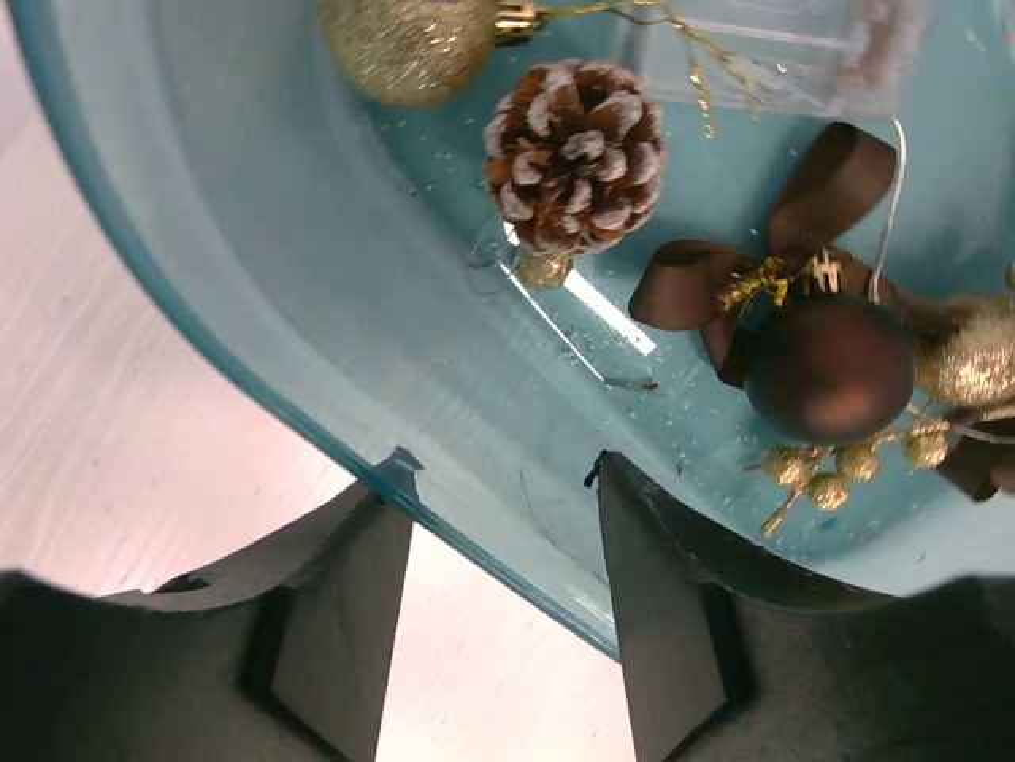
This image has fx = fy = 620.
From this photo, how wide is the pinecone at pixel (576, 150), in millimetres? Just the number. 40
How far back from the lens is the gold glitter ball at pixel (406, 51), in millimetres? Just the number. 127
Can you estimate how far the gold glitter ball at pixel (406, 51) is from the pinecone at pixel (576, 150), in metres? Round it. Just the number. 0.04
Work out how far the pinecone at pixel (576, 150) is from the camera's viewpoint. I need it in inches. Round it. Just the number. 5
